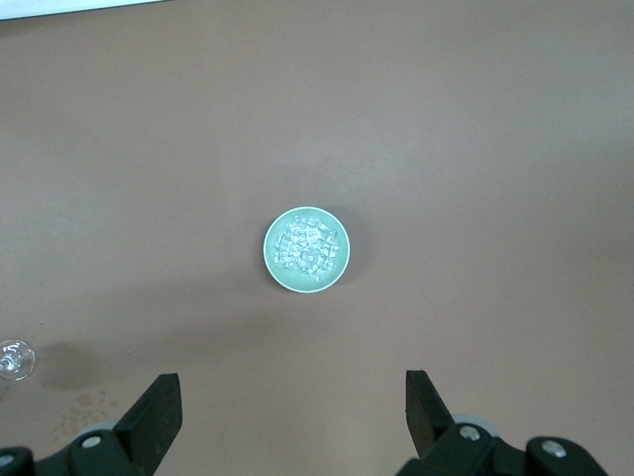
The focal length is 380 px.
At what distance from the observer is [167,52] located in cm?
61.3

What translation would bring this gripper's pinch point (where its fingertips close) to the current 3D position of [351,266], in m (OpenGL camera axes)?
(0.065, 0.015, -0.488)

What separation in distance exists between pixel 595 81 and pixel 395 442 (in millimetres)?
714

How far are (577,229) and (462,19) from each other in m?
0.409

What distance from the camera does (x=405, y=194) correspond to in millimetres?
647

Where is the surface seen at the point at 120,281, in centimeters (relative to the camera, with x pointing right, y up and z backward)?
(-33.3, -7.0, -63.8)

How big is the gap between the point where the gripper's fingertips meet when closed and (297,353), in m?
0.514

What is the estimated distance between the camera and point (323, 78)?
2.056 feet

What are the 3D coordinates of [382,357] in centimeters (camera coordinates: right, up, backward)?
(11.1, -20.5, -66.6)

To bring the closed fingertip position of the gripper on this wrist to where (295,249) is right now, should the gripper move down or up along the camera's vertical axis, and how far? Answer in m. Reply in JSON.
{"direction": "up", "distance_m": 0.044}

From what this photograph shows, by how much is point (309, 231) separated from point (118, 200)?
0.320 m

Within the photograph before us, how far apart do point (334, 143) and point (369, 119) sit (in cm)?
7.1

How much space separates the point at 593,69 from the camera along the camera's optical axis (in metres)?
0.644

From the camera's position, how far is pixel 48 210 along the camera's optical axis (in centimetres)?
62.4

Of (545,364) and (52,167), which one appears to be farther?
(545,364)

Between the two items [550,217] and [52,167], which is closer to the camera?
[52,167]

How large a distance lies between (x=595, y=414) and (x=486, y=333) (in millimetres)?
259

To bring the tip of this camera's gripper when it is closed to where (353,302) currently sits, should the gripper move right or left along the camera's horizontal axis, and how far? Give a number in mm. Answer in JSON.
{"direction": "right", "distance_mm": 69}

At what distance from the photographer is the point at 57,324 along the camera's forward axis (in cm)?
63.9

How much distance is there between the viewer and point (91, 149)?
620 millimetres

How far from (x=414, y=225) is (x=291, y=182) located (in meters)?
0.219

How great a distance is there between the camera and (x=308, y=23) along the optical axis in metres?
0.618

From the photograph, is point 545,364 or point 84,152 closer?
point 84,152

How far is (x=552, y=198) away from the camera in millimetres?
658

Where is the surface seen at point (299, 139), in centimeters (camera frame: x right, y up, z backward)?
(-3.2, 16.5, -63.3)
